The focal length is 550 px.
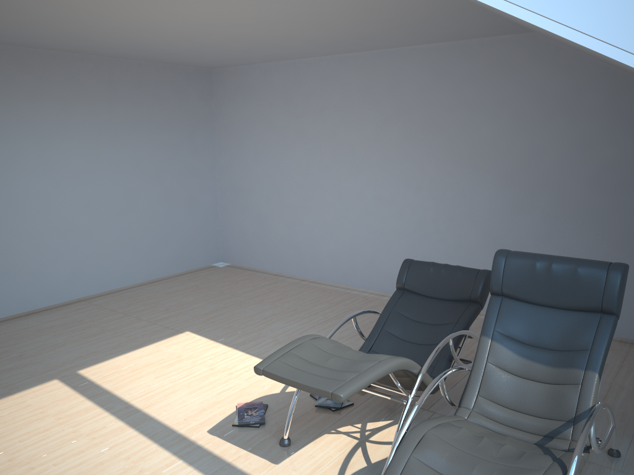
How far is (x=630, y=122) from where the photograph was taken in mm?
4939

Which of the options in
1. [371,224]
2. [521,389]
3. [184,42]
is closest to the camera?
[521,389]

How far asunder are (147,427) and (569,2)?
3600 millimetres

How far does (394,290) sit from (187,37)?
3673 mm

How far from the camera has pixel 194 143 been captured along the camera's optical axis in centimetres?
789

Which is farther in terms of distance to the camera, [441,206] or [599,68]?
[441,206]

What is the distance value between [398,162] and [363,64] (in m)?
1.24

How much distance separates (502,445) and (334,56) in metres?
5.23

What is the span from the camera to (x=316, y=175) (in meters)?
7.17

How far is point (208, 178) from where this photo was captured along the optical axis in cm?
818

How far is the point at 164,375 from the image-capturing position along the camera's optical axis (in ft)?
15.2

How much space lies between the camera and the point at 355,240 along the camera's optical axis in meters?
6.95

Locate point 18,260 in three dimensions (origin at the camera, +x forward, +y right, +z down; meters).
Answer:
(6.09, -3.31, 0.26)

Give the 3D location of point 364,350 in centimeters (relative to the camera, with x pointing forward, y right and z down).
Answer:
(408, 36, 84)

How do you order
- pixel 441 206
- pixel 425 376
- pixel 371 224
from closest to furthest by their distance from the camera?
1. pixel 425 376
2. pixel 441 206
3. pixel 371 224

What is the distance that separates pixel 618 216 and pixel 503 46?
2006 mm

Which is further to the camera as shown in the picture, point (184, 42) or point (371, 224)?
point (371, 224)

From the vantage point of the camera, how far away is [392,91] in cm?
632

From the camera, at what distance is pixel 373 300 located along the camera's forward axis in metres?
6.63

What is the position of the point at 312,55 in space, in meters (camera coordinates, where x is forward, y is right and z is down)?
(6.72, -0.05, -2.23)

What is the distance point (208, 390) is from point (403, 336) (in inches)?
62.8

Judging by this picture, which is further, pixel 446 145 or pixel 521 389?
pixel 446 145

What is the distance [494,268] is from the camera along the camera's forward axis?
343cm
